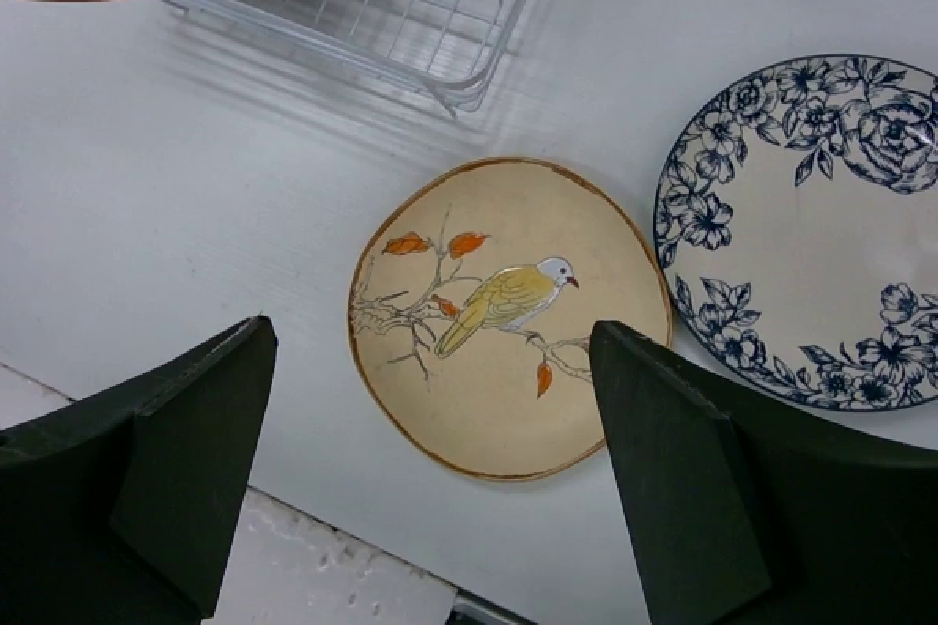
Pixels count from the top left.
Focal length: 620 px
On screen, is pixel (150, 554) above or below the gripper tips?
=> below
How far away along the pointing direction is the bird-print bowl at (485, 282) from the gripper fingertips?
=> ~0.17 metres
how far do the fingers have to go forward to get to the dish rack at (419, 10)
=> ~0.34 metres
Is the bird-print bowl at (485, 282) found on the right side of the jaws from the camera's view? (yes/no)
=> yes
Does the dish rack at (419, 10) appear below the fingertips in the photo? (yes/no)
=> no
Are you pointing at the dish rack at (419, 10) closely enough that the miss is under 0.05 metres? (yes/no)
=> no
